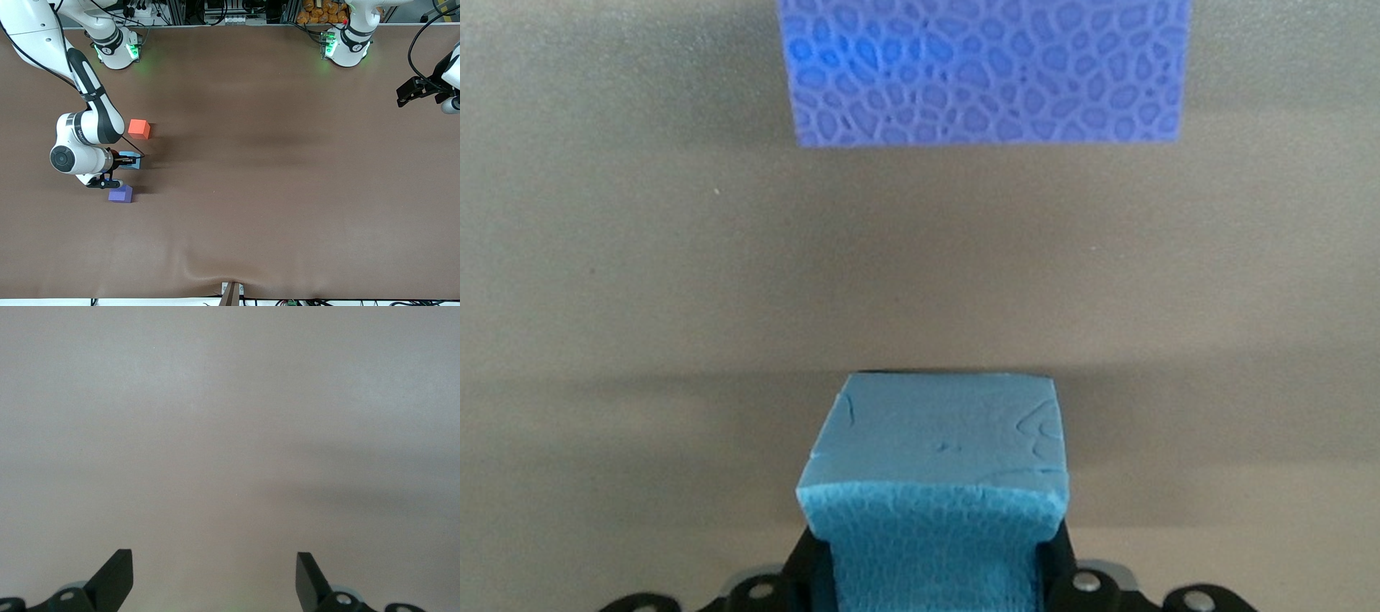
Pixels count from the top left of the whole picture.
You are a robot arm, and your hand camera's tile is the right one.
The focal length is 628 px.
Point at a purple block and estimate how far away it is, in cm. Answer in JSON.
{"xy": [984, 24], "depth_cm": 9.2}
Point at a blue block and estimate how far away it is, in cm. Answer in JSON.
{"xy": [939, 516], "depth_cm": 13.6}
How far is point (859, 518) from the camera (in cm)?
13.6
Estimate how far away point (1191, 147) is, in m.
0.151
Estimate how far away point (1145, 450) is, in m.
0.189
